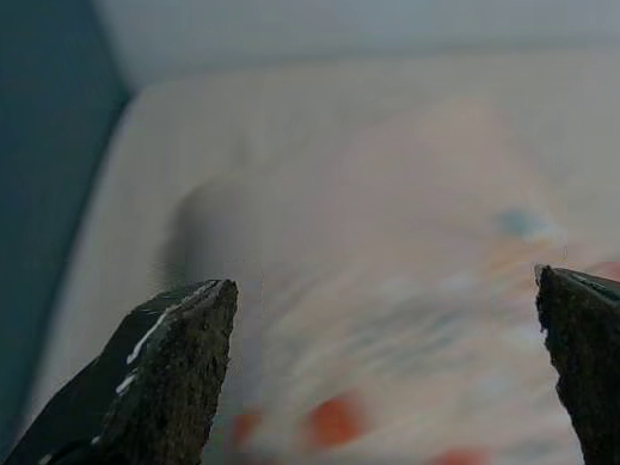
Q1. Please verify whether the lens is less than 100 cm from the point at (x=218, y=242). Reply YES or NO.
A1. YES

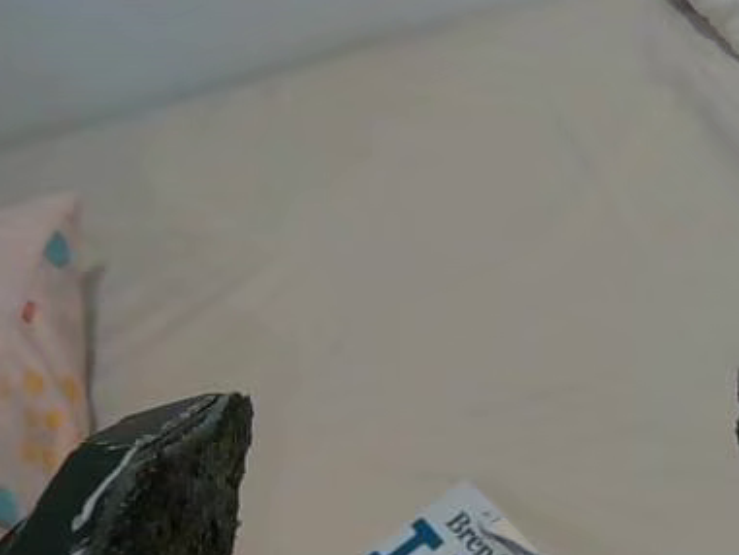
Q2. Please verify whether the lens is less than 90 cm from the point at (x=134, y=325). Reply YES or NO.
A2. YES

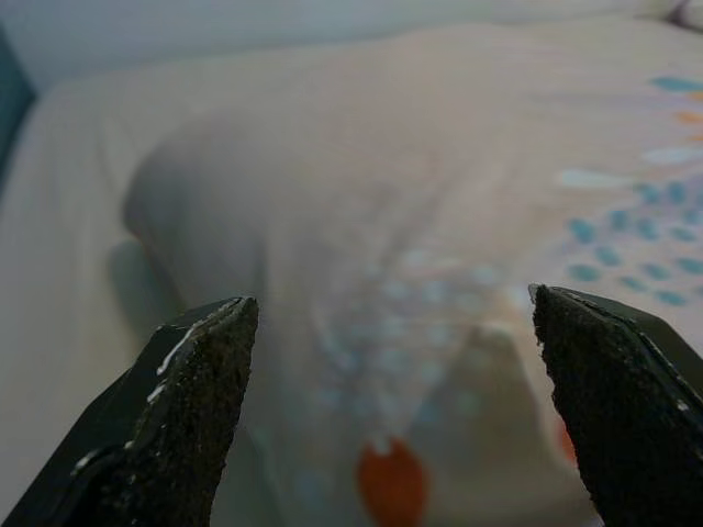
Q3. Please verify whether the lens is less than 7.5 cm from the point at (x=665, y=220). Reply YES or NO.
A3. NO

